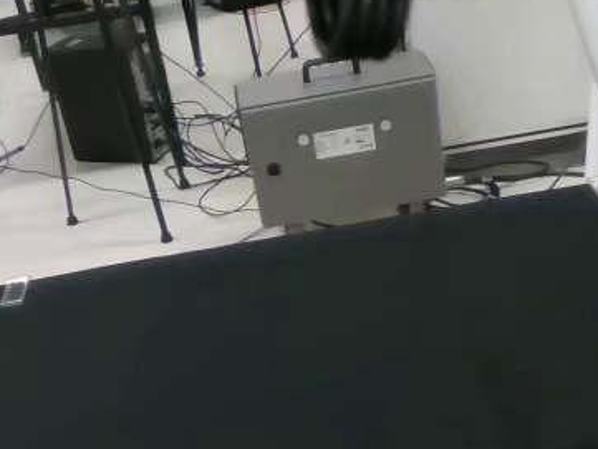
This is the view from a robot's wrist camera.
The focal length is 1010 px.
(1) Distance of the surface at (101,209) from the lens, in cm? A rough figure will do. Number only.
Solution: 291
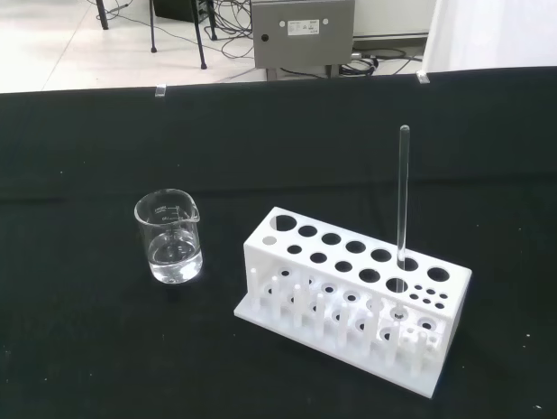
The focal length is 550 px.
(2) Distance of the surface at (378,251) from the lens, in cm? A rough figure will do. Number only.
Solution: 59
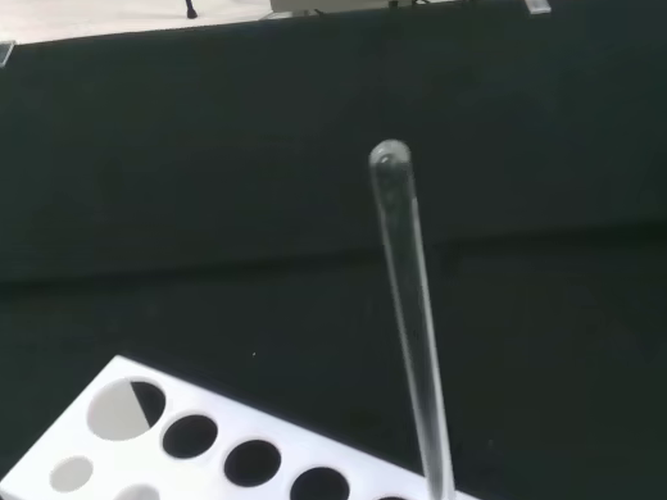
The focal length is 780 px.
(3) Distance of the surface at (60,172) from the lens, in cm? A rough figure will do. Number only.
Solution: 59
